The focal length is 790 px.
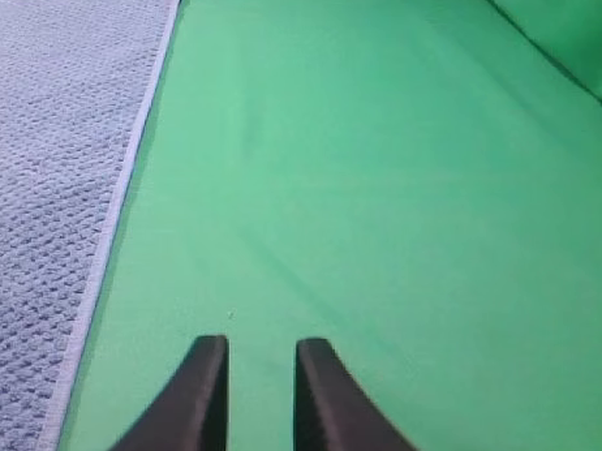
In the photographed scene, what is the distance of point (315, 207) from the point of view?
0.40m

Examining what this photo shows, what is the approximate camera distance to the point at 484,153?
0.44 meters

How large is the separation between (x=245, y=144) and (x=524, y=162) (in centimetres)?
15.0

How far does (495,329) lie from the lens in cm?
33.4

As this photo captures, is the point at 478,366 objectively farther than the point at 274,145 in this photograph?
No

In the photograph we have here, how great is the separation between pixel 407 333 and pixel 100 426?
0.13 meters

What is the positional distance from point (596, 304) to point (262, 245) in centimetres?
14.8

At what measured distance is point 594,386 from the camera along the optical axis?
313 millimetres

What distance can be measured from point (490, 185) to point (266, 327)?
0.15m

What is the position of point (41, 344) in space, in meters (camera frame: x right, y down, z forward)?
(-0.106, 0.049, 0.318)

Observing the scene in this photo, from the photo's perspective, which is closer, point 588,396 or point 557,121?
point 588,396

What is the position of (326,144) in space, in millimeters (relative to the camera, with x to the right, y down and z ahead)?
(14, -46, 446)

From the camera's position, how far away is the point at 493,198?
15.92 inches

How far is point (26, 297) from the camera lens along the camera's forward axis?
1.112 ft

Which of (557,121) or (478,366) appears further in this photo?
(557,121)

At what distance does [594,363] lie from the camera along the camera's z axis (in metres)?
0.32

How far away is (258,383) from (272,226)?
102 mm

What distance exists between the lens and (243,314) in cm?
34.0

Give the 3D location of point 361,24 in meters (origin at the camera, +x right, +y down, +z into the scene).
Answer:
(0.042, -0.142, 0.565)

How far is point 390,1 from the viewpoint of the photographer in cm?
59.1

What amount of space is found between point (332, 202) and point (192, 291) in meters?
0.09
